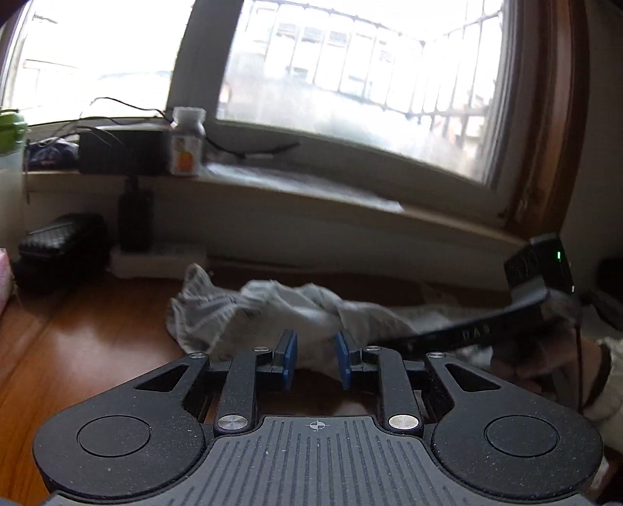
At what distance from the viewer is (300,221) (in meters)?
0.358

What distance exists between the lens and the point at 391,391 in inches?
2.78

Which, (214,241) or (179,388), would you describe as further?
(214,241)

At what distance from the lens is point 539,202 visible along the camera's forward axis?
1.501 feet

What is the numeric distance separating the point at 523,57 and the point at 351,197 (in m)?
0.552

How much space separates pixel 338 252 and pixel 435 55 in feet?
1.422

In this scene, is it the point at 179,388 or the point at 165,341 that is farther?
the point at 165,341

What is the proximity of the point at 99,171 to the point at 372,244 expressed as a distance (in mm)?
374

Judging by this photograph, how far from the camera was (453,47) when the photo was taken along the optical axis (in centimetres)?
41.9

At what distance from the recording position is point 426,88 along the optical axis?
44.7 cm

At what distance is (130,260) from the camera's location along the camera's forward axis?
273 mm

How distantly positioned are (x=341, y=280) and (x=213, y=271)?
0.163 metres

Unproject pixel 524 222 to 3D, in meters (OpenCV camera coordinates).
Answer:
(0.421, -0.093, 0.495)

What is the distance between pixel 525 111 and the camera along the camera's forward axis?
17.57 inches

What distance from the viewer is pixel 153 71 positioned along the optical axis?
36.1 cm

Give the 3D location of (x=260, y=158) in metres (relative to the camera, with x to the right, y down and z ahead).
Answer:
(-0.084, -0.154, 0.388)

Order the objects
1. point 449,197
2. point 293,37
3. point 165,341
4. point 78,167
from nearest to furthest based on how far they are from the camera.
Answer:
point 165,341 → point 78,167 → point 293,37 → point 449,197

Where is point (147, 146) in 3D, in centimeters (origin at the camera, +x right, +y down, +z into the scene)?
(-19.5, -13.6, 26.9)

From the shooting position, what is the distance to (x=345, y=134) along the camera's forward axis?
0.455 meters

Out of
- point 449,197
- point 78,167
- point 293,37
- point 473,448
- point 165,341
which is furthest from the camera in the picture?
point 449,197

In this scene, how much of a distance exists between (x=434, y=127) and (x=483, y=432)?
55.3 cm

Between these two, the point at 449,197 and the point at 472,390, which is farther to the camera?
the point at 449,197

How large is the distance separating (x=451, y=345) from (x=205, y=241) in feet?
0.965
